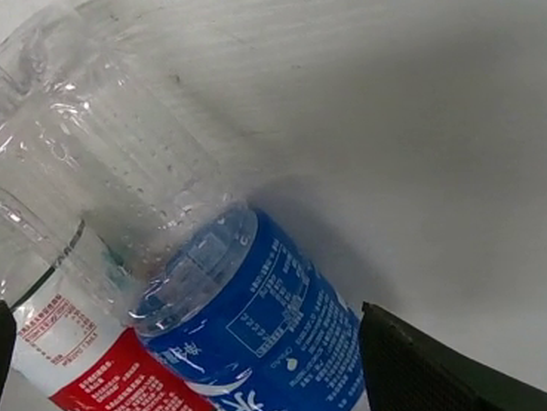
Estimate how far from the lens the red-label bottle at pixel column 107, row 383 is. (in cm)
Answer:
I'd estimate 21.0cm.
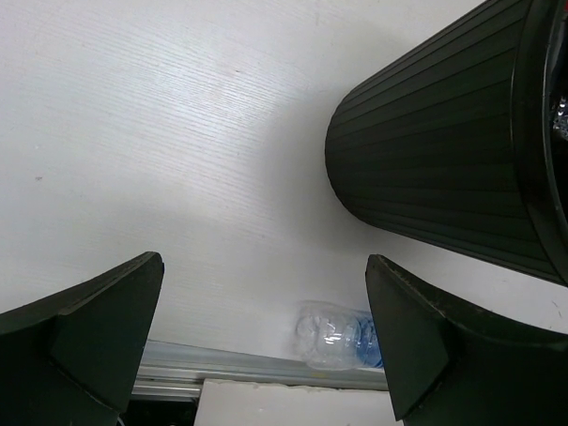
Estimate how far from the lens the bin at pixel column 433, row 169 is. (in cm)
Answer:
I'd estimate 24.7cm.
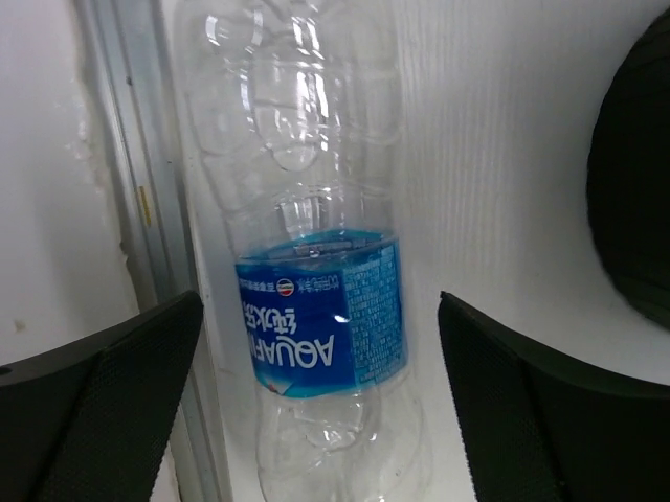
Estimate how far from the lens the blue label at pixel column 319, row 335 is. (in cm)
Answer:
I'd estimate 11.8cm.
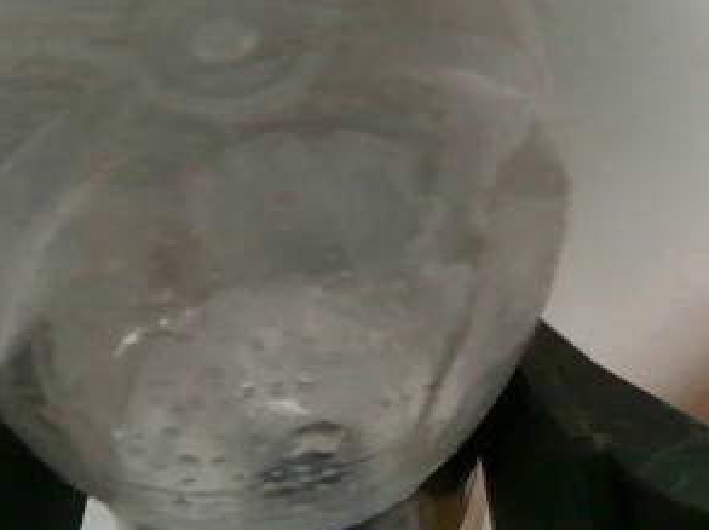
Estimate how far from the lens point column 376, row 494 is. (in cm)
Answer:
I'd estimate 10.2cm.
